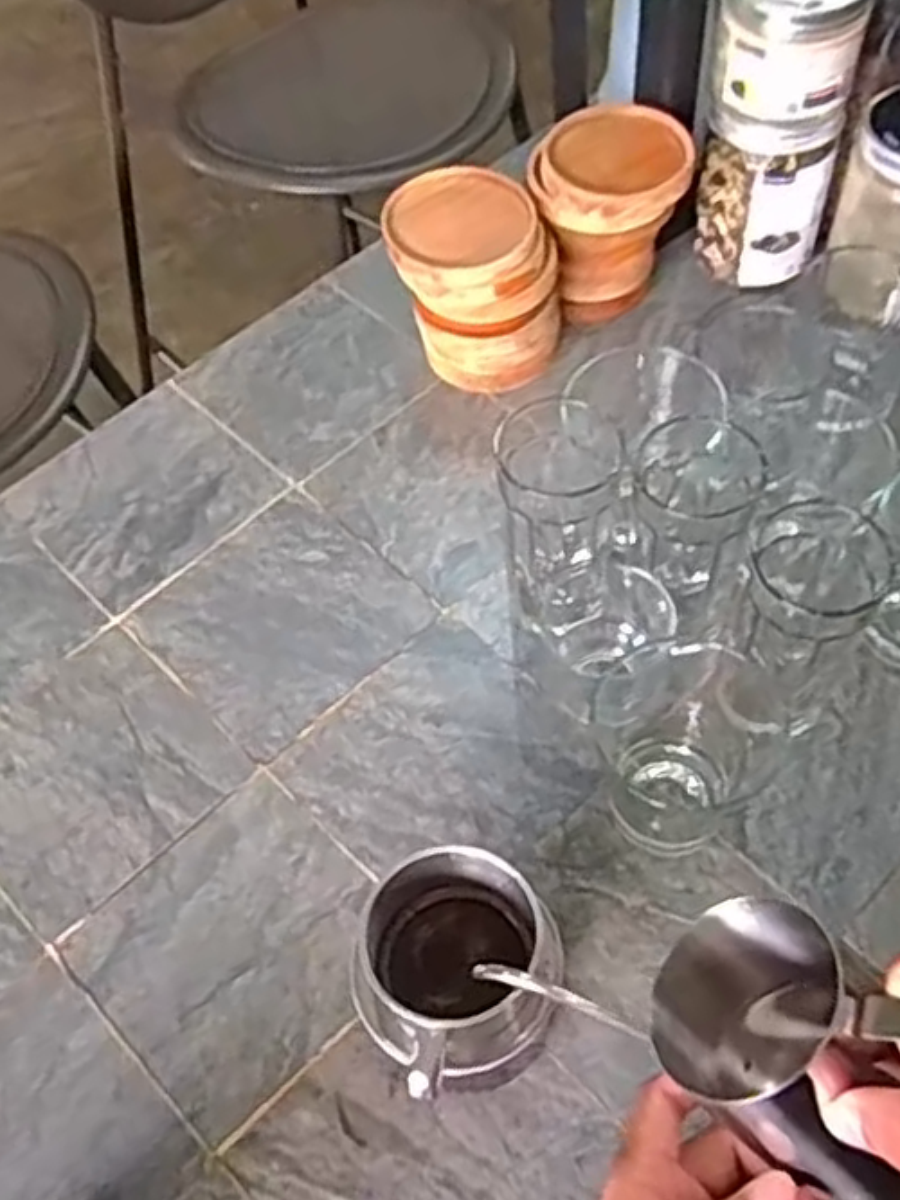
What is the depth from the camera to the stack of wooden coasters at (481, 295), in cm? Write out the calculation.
Edge pixels: (473, 165), (473, 394)
Real size across the line of sight ≈ 16.1 cm
Size in the image = 394 - 165 = 229 px
Focal length ≈ 1100 px
Distance = focal length · real size / size in the image = 1100 · 16.1 / 229 = 77.3 cm
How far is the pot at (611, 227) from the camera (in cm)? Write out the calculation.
Edge pixels: (603, 103), (603, 321)
Real size across the line of sight ≈ 15.5 cm
Size in the image = 321 - 103 = 218 px
Distance = focal length · real size / size in the image = 1100 · 15.5 / 218 = 78.2 cm
